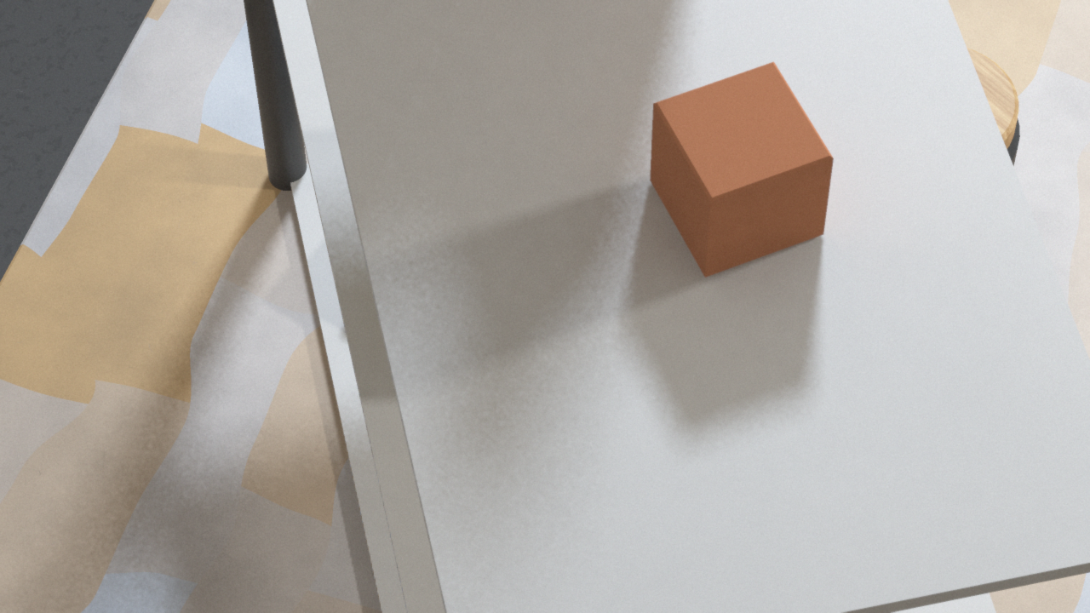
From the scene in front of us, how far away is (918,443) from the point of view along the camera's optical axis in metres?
0.823

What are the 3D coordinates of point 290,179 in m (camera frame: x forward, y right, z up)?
(1.335, -0.120, 0.060)

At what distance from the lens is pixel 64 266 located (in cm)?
131.8

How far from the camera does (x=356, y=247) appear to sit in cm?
109.0

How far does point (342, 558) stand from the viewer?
1.230 meters

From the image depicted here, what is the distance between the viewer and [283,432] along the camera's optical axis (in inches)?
49.88

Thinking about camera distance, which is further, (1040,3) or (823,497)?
(1040,3)

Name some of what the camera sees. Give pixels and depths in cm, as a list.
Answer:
- cube (740, 169): 82.9 cm

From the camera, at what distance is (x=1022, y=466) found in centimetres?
81.9

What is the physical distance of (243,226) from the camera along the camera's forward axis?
52.39 inches

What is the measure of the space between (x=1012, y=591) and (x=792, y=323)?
16.18 inches

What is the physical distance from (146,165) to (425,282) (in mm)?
522

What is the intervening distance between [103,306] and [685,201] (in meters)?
0.521

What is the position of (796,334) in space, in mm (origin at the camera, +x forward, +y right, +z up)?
(845, 75, -8)

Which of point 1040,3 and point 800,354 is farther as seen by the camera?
point 1040,3

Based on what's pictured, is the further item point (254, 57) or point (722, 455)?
point (254, 57)

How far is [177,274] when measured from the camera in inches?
51.79

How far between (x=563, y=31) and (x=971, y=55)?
0.374m
